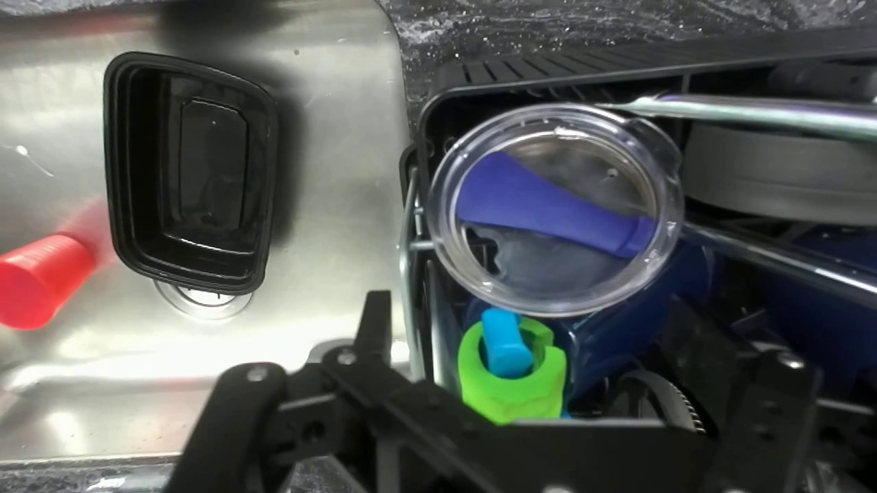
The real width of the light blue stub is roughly 1.4 cm.
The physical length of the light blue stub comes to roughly 2.3 cm.
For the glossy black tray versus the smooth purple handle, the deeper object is the glossy black tray.
